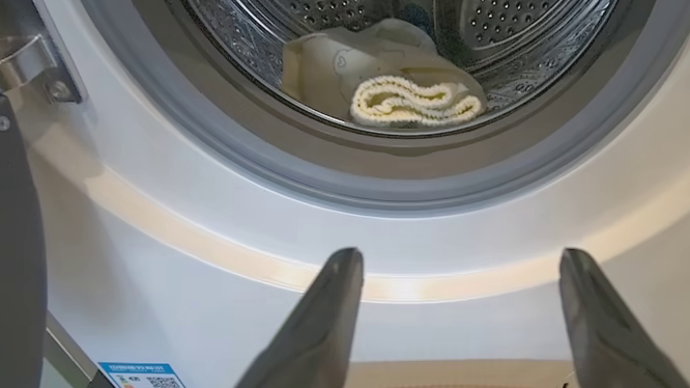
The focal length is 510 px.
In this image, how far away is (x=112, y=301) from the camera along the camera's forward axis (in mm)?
447

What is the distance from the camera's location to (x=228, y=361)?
491 mm

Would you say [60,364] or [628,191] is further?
[60,364]

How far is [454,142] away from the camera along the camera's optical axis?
1.188 ft

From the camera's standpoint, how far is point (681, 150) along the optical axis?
0.958 feet

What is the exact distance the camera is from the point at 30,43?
315 mm

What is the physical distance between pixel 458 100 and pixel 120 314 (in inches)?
12.77

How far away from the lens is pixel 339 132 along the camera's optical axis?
40.9 cm

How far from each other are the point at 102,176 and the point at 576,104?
1.035 feet

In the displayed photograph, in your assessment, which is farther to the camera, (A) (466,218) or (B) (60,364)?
(B) (60,364)

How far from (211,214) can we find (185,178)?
33 millimetres

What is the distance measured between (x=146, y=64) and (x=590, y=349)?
0.30 m

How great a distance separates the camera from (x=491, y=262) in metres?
0.38

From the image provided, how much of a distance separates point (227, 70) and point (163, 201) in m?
0.10

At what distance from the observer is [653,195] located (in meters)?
0.32

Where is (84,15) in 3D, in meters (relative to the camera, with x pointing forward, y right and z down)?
(0.307, -0.138, -0.096)

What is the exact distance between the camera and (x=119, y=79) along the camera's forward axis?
0.33 meters

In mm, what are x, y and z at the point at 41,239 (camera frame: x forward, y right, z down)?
(333, -171, 26)

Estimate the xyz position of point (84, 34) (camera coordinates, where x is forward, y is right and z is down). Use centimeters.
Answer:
(31.5, -14.1, -8.8)

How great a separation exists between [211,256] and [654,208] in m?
0.32
